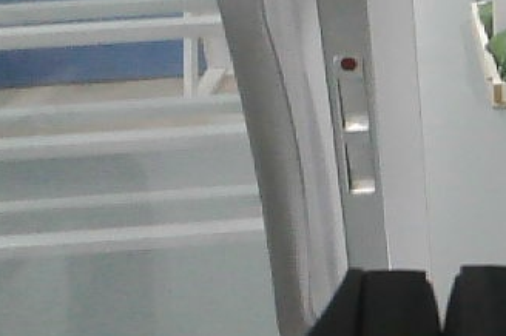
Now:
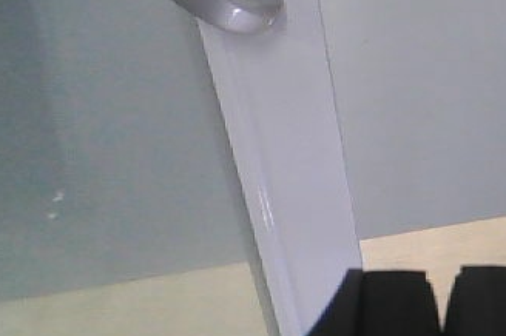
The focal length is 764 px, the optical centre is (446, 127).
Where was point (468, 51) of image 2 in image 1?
out of view
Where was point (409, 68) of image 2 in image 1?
[497, 250]
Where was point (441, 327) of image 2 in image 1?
on the gripper
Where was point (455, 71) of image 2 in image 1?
out of view
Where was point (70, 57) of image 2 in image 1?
out of view
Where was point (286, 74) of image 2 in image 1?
out of view
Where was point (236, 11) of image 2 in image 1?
out of view
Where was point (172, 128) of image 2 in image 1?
out of view
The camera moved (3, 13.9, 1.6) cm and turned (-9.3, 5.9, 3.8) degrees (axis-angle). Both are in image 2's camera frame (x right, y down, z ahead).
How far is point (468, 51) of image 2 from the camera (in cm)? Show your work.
In image 1: out of view, so can't triangulate
Depth by eye ≈ 197.6 cm
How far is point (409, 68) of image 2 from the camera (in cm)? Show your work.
In image 1: (497, 250)
Lens distortion: small
Corrected for the turn = (497, 250) rotated by (9.3, -5.9, -3.8) degrees = (422, 124)
Parallax in y = 124 - 68 = 56 px
Pixels from centre = 124 - 127 = -3 px
Depth = (focal length · move down - pixels from centre · move ahead) / parallax = (764 · 13.9 - (-3) · 1.6) / 56 = (10619.6 - (-4.8)) / 56 = 10624.4 / 56 = 189.7 cm
